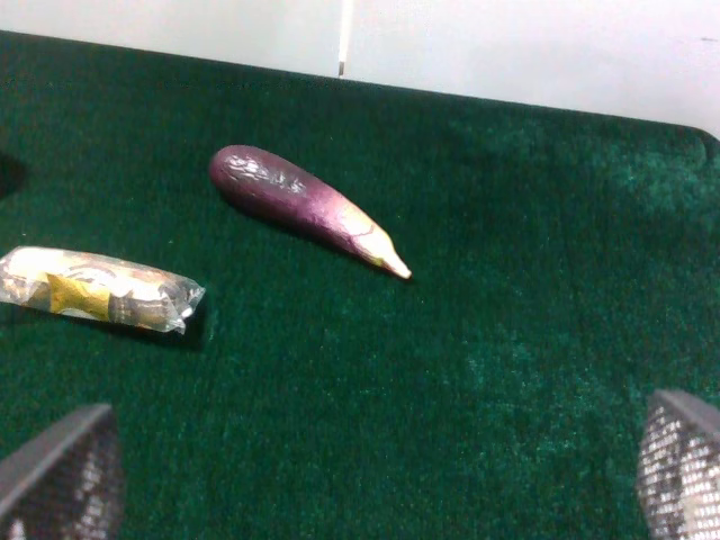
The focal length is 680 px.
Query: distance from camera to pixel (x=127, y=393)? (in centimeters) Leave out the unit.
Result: 41.5
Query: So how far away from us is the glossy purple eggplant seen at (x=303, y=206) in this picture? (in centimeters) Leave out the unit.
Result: 49.5
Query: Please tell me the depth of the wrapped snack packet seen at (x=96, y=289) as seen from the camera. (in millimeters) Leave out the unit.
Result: 426
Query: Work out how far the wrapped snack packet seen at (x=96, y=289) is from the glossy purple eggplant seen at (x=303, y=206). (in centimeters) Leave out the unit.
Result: 15.1
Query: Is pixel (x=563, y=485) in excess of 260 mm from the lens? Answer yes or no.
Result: yes
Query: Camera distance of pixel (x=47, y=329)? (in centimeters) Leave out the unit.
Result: 43.8
